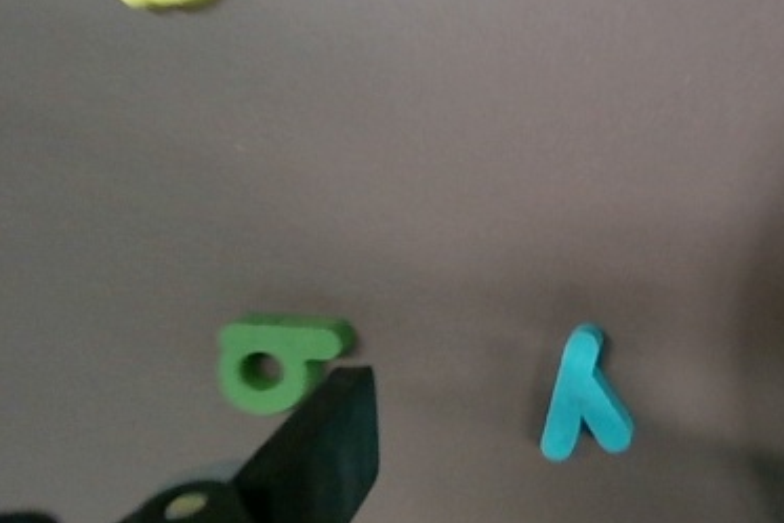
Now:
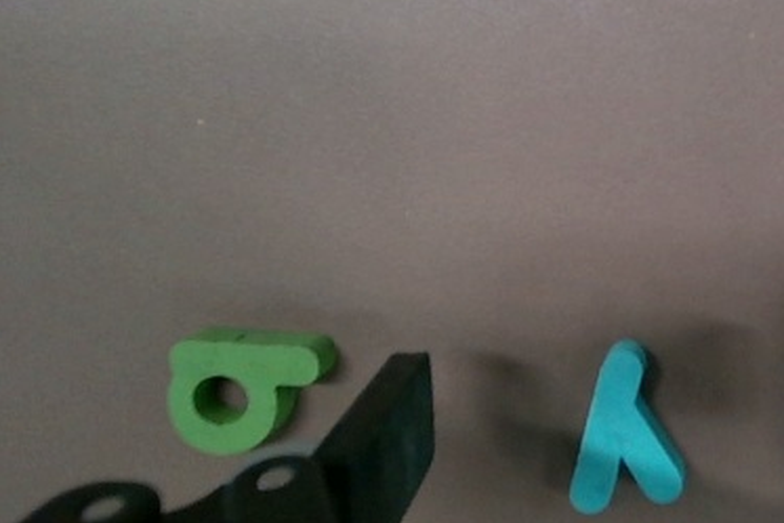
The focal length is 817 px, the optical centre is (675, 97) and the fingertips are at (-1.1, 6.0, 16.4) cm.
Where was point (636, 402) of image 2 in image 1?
[593, 373]
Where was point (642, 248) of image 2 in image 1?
[599, 248]
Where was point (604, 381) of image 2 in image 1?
[567, 357]
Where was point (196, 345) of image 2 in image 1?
[239, 327]
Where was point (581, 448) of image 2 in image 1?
[549, 409]
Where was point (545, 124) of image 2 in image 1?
[520, 149]
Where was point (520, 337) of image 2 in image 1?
[501, 316]
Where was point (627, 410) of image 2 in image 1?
[586, 379]
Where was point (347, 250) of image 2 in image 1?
[361, 251]
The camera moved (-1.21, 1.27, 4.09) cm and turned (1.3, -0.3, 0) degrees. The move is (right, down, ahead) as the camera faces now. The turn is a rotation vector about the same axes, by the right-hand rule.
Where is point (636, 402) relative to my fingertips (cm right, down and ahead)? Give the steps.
Same point in image 1: (593, 373)
Lens distortion: small
With the camera's turn undone = (593, 373) rotated by (-1.3, 0.3, 0) degrees = (597, 394)
Shift in x = 597 - 636 = -39 px
Pixels from centre = 597 - 675 = -78 px
Depth = (focal length × move right - pixels from centre × move ahead) / shift = (817 × (-1.21) - (-78) × 4.09) / (-39) = (-988.57 - (-319.02)) / (-39) = -669.55 / (-39) = 17.2 cm
Right of the camera = (x - centre x) × depth / focal length = (636 - 675) × 17.2 / 817 = -0.8 cm
Down from the camera = (y - centre y) × depth / focal length = (402 - 97) × 17.2 / 817 = 6.4 cm
From the fingertips = (right, down, depth) - fingertips = (-0.8, 6.4, 17.2) - (-1.1, 6.0, 16.4) = (0.3, 0.4, 0.8) cm
Would the fingertips close on that exact spot? maybe
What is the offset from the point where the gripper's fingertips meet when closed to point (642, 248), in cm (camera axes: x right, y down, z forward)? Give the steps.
Same point in image 1: (599, 248)
Lens distortion: small
With the camera's turn undone = (599, 248) rotated by (-1.3, 0.3, 0) degrees = (603, 267)
Shift in x = 603 - 642 = -39 px
Pixels from centre = 603 - 675 = -72 px
Depth = (focal length × move right - pixels from centre × move ahead) / shift = (817 × (-1.21) - (-72) × 4.09) / (-39) = (-988.57 - (-294.48)) / (-39) = -694.09 / (-39) = 17.8 cm
Right of the camera = (x - centre x) × depth / focal length = (642 - 675) × 17.8 / 817 = -0.7 cm
Down from the camera = (y - centre y) × depth / focal length = (248 - 97) × 17.8 / 817 = 3.3 cm
From the fingertips = (right, down, depth) - fingertips = (-0.7, 3.3, 17.8) - (-1.1, 6.0, 16.4) = (0.4, -2.7, 1.4) cm
Would the fingertips close on that exact spot? no
